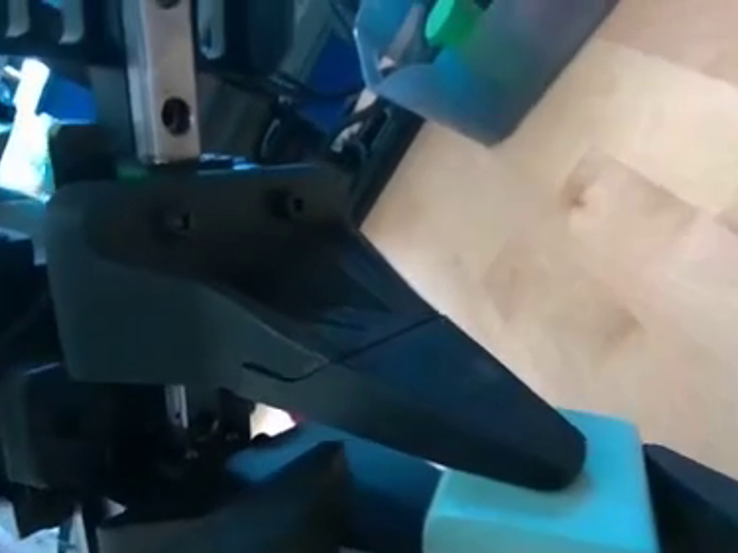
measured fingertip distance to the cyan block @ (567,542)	2.9 cm
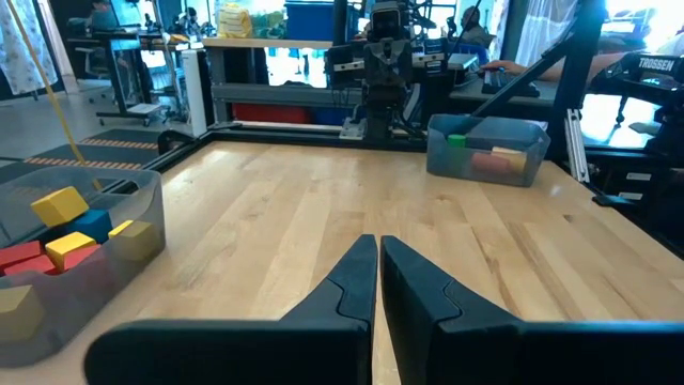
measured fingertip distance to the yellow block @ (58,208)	40.8 cm
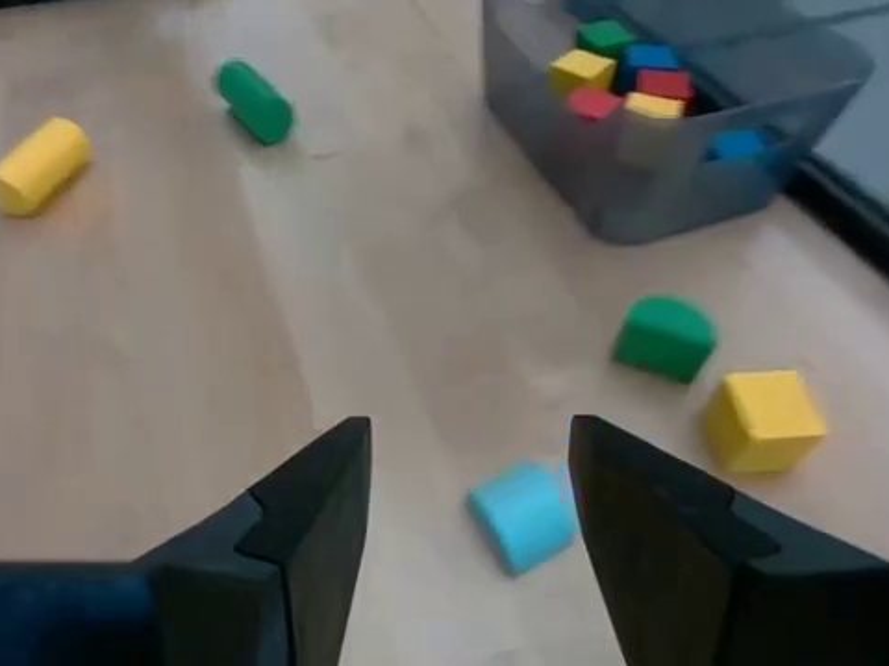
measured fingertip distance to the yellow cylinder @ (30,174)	34.0 cm
